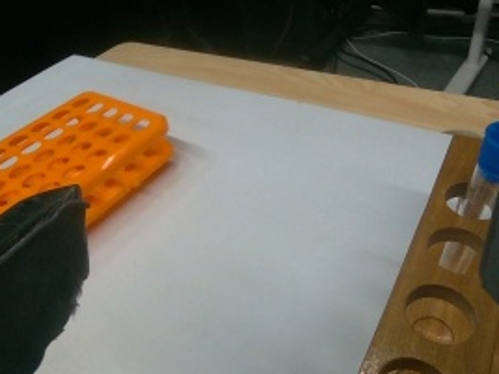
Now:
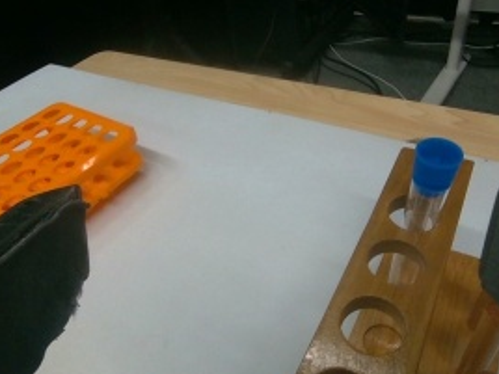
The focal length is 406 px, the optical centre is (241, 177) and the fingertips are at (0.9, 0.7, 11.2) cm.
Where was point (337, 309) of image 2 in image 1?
[401, 298]
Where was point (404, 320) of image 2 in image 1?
[473, 310]
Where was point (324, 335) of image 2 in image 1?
[389, 324]
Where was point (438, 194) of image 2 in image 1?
out of view
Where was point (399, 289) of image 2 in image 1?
[464, 277]
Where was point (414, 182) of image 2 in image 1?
[480, 167]
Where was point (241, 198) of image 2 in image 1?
[275, 188]
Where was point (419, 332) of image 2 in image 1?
[491, 321]
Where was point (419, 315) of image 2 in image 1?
[489, 304]
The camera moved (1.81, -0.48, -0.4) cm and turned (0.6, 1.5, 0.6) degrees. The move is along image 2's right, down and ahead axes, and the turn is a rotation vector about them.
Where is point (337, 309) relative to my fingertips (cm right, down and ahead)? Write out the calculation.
Match in image 1: (401, 298)
Lens distortion: small
With the camera's turn undone = (401, 298) rotated by (-0.6, -1.5, -0.6) degrees = (391, 300)
Shift in x = 391 - 337 = 54 px
Pixels from centre = 391 - 241 = 150 px
Depth = (focal length * move right - pixels from centre * move ahead) / shift = (406 * 1.81 - 150 * (-0.4)) / 54 = (734.86 - (-60)) / 54 = 794.86 / 54 = 14.7 cm
Right of the camera = (x - centre x) * depth / focal length = (337 - 241) * 14.7 / 406 = 3.5 cm
Down from the camera = (y - centre y) * depth / focal length = (309 - 177) * 14.7 / 406 = 4.8 cm
From the fingertips = (right, down, depth) - fingertips = (3.5, 4.8, 14.7) - (0.9, 0.7, 11.2) = (2.6, 4.1, 3.5) cm
Between the fingers? no
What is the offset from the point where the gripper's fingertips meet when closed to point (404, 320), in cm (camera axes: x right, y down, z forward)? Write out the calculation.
Match in image 1: (473, 310)
Lens distortion: small
With the camera's turn undone = (473, 310) rotated by (-0.6, -1.5, -0.6) degrees = (461, 310)
Shift in x = 461 - 404 = 57 px
Pixels from centre = 461 - 241 = 220 px
Depth = (focal length * move right - pixels from centre * move ahead) / shift = (406 * 1.81 - 220 * (-0.4)) / 57 = (734.86 - (-88)) / 57 = 822.86 / 57 = 14.4 cm
Right of the camera = (x - centre x) * depth / focal length = (404 - 241) * 14.4 / 406 = 5.8 cm
Down from the camera = (y - centre y) * depth / focal length = (320 - 177) * 14.4 / 406 = 5.1 cm
From the fingertips = (right, down, depth) - fingertips = (5.8, 5.1, 14.4) - (0.9, 0.7, 11.2) = (4.9, 4.4, 3.2) cm
Between the fingers? no
